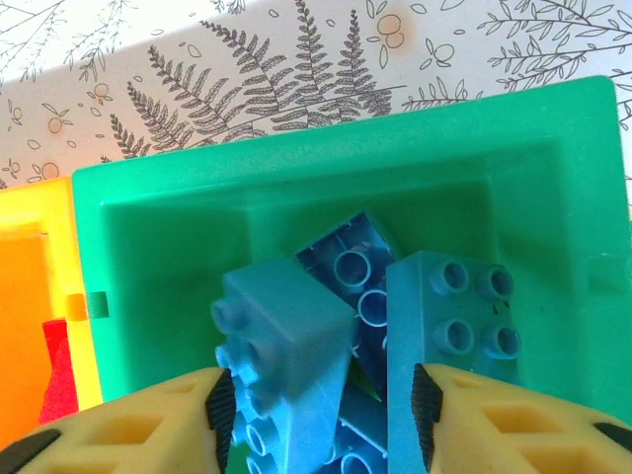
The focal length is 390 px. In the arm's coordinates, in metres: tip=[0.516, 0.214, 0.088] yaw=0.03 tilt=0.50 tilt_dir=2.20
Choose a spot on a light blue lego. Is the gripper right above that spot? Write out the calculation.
Light blue lego: pixel (288, 328)
Spot straight below the gripper: (339, 361)
Error right in the image ≈ -0.012 m
Error up in the image ≈ 0.011 m
Image right, in the arm's axes = (cos(yaw), sin(yaw)) = (cos(0.03), sin(0.03)) = (1.000, 0.030)
Image up, in the arm's axes = (-sin(yaw), cos(yaw)) = (-0.030, 1.000)
Move = error right · image right + error up · image up = -0.012 · (1.000, 0.030) + 0.011 · (-0.030, 1.000) = (-0.012, 0.011) m
Target = tip + move = (0.516, 0.214) + (-0.012, 0.011) = (0.504, 0.225) m
Distance to move = √((-0.012)² + 0.011²) = 0.016 m
Lined up (within 0.02 m)? 0.016 < 0.02, so yes
